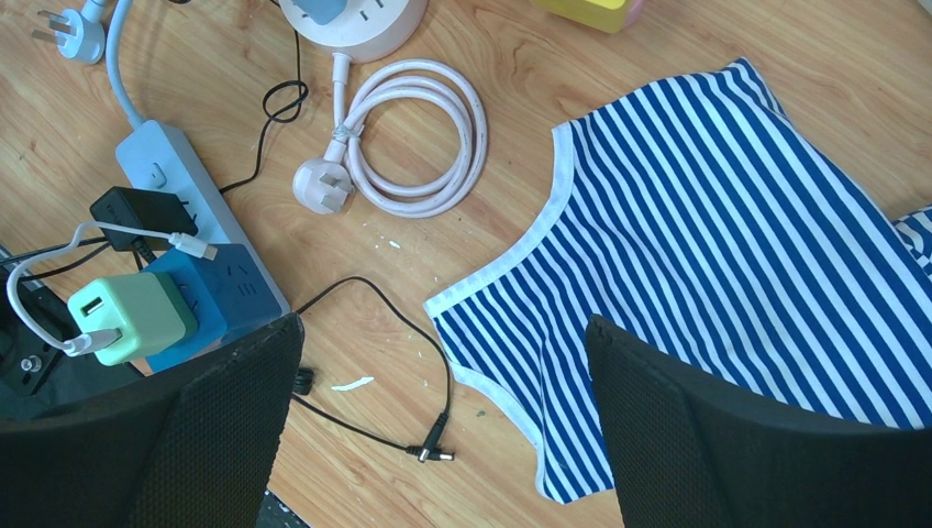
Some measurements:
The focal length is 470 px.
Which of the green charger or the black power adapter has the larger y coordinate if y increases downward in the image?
The green charger.
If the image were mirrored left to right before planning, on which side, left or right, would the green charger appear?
Right.
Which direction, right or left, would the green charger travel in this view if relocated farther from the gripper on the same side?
Left.
